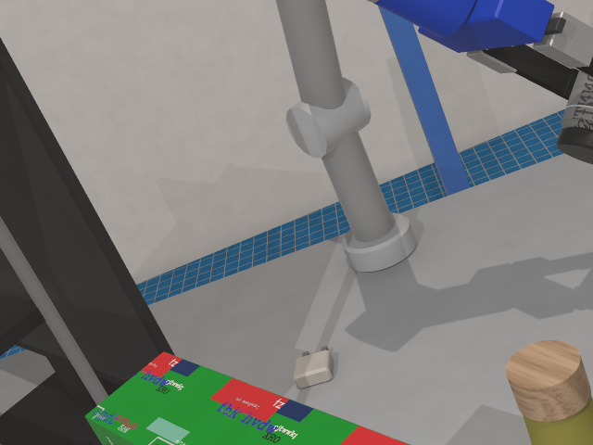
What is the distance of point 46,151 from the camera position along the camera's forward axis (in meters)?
0.72

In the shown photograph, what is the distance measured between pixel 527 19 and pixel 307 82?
1.332ft

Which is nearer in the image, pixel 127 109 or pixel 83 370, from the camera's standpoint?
pixel 83 370

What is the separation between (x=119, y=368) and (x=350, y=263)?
34.4 cm

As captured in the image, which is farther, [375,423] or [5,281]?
[5,281]

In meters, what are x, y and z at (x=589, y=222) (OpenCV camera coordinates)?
(0.326, 0.001, 1.017)

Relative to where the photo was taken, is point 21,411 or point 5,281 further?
point 21,411

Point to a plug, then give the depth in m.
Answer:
(313, 368), 0.946 m

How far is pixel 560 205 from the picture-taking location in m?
1.07

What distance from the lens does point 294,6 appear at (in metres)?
0.95

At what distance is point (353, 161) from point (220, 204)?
2.04 meters

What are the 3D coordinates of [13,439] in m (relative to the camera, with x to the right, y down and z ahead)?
(-0.333, 0.255, 1.074)

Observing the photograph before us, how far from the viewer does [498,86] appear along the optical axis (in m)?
3.00

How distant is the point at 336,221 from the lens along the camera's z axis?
2987mm

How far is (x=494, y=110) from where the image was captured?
303.4 centimetres

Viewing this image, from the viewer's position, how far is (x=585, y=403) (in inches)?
14.19

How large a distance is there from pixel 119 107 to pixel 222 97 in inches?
13.04

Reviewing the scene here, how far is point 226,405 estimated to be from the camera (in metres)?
0.42
